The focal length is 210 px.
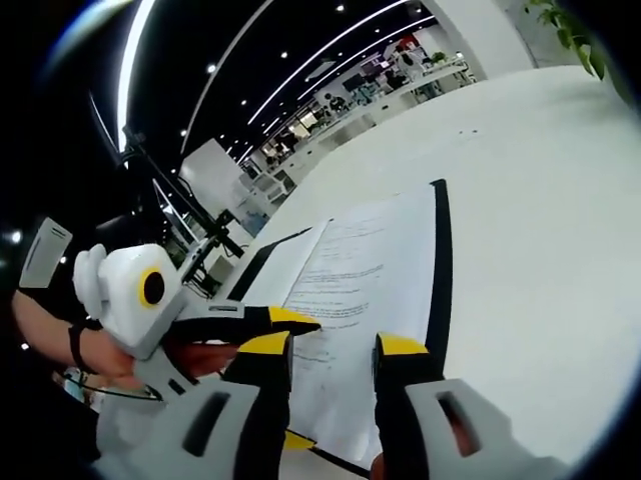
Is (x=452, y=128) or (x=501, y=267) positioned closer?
(x=501, y=267)

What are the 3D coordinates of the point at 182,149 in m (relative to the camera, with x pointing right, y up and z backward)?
(-3.180, 2.084, -3.461)

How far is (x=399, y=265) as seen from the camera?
0.621ft

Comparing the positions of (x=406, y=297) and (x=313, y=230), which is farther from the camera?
(x=313, y=230)

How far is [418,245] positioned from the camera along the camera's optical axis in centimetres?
19.1

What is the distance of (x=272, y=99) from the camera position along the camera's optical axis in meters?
4.51

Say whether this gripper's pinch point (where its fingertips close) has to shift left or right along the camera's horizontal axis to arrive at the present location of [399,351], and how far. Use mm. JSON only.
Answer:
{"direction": "right", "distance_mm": 30}

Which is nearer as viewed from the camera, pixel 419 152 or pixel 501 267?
pixel 501 267

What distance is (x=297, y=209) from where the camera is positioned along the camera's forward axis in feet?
1.99

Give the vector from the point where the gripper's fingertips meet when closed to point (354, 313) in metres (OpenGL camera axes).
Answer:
(0.018, 0.001, -0.055)

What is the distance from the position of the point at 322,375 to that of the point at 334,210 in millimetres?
319

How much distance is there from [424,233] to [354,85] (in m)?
5.96

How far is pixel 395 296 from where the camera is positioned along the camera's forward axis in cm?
16.6

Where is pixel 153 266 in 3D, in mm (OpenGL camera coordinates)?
(-113, -14, -102)

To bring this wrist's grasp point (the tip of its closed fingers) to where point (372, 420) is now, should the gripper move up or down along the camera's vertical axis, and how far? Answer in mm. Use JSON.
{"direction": "down", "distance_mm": 48}

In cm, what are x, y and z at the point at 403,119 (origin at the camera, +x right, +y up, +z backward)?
(27.4, 46.4, -64.9)

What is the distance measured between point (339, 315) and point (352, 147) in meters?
0.77

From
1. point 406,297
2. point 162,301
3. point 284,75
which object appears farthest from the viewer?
point 284,75

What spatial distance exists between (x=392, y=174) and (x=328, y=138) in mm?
2556

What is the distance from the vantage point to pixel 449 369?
101mm

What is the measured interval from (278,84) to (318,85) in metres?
1.24

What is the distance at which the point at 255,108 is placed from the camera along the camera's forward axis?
441.4 cm

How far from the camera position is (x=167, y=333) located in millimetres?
120

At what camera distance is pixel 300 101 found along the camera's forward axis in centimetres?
478.7

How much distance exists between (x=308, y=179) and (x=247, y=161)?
4930 millimetres

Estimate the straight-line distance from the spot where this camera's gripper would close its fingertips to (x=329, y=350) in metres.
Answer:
0.05

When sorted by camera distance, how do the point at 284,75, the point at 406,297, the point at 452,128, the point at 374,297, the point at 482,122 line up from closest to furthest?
the point at 406,297 → the point at 374,297 → the point at 482,122 → the point at 452,128 → the point at 284,75
